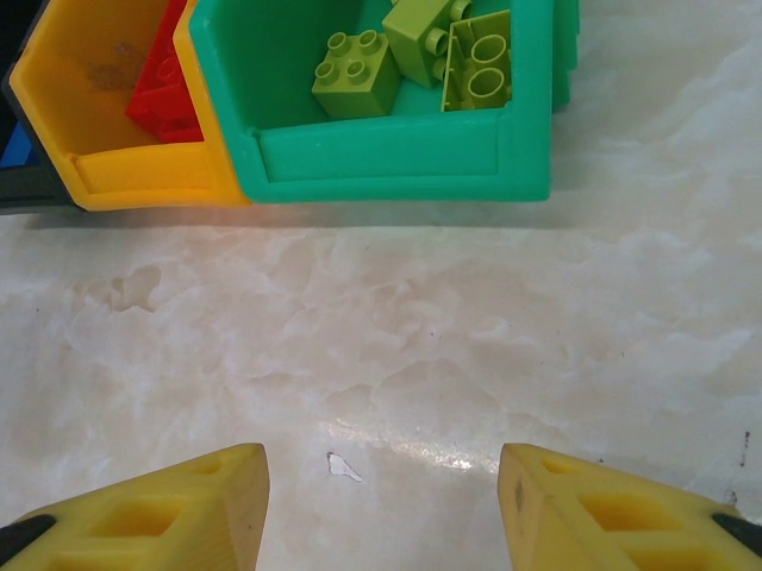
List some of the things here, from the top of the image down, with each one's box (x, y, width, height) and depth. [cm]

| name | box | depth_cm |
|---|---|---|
| lime green toy block | [382, 0, 91, 88] | 18.2 |
| yellow plastic bin | [11, 0, 239, 211] | 23.6 |
| green plastic bin | [190, 0, 389, 203] | 18.0 |
| red toy block | [126, 0, 78, 143] | 22.4 |
| black plastic bin | [0, 0, 77, 214] | 27.1 |
| lime green toy block | [442, 11, 70, 101] | 17.2 |
| lime green toy block | [312, 30, 89, 89] | 19.7 |

